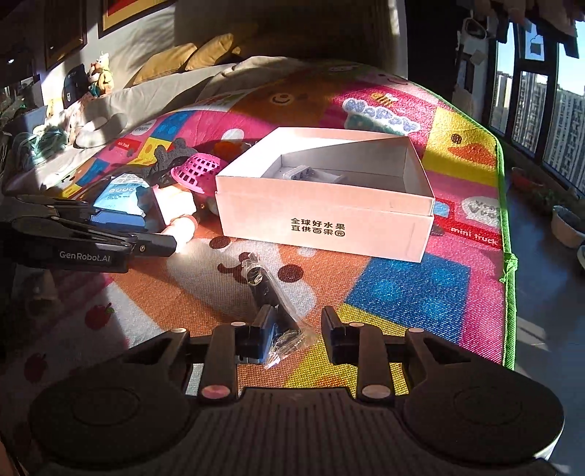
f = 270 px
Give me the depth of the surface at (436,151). 40.3 centimeters
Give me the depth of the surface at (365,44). 84.5 centimeters
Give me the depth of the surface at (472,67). 235.6 centimeters
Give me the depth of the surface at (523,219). 134.6 centimeters
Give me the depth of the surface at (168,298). 21.3 centimeters
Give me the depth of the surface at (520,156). 184.4 centimeters
